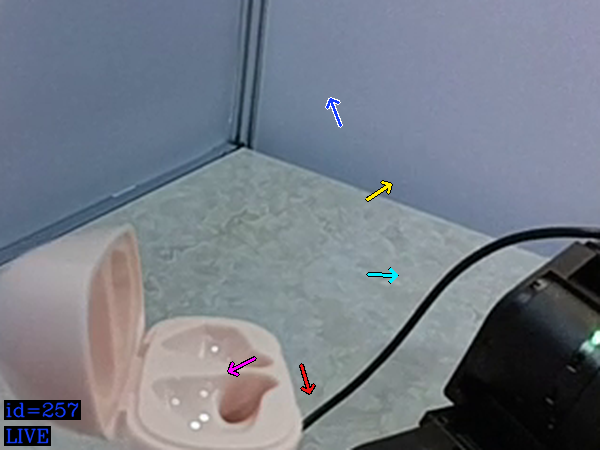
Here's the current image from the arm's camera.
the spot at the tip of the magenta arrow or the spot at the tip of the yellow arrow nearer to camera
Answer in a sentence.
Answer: I'd say the spot at the tip of the magenta arrow.
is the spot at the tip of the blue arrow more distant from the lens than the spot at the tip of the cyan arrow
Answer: yep
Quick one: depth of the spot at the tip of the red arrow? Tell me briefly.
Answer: 563 mm or so.
